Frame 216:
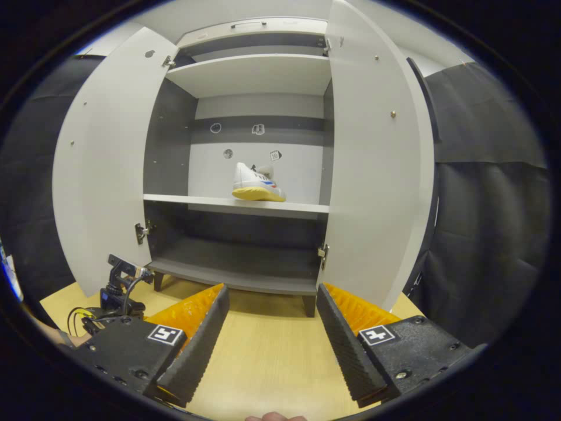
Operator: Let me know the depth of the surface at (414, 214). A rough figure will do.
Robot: roughly 111 millimeters
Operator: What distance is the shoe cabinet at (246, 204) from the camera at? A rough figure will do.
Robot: roughly 373 millimeters
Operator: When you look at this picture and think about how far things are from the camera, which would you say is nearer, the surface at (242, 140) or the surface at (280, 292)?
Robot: the surface at (280, 292)
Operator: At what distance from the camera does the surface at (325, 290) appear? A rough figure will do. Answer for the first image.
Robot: roughly 129 millimeters
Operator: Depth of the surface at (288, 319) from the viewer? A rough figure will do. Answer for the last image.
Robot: roughly 399 millimeters
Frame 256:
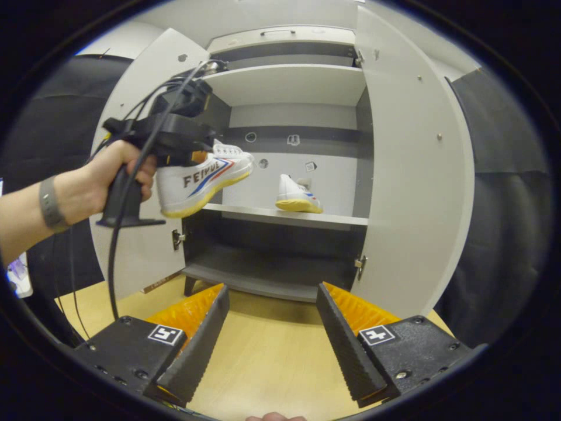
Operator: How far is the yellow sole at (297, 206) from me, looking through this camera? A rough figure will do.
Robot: roughly 355 millimeters
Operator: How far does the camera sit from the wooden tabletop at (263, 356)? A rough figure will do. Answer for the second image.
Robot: roughly 277 millimeters
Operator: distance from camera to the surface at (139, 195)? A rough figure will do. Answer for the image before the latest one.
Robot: roughly 377 millimeters
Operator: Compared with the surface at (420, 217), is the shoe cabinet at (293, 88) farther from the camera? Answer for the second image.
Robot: yes
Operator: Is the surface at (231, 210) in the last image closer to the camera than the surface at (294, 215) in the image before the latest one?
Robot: yes
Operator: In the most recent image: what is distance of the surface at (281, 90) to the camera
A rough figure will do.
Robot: roughly 521 millimeters
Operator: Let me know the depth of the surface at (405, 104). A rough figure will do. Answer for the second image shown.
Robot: roughly 173 millimeters
